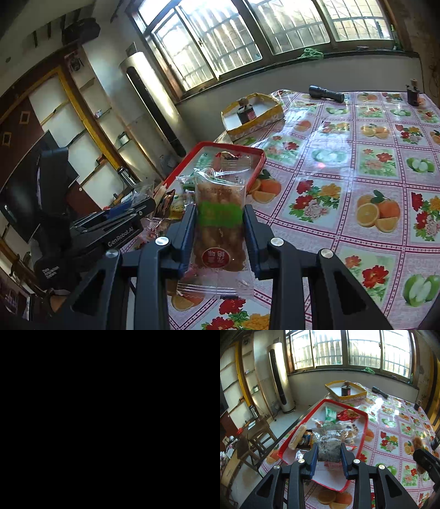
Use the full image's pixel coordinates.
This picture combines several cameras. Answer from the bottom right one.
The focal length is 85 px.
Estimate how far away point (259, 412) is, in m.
1.429
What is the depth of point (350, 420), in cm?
26.9
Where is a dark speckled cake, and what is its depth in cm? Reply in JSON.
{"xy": [328, 451], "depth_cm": 10.5}
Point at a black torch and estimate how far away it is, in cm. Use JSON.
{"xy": [380, 392], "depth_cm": 56.5}
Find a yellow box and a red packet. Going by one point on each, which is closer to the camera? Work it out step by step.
Yellow box: pixel (352, 397), depth ≈ 41.8 cm
Red packet: pixel (348, 414), depth ≈ 28.7 cm
Depths: 28.7 < 41.8
Closer to the camera: red packet
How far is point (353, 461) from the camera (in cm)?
7.6
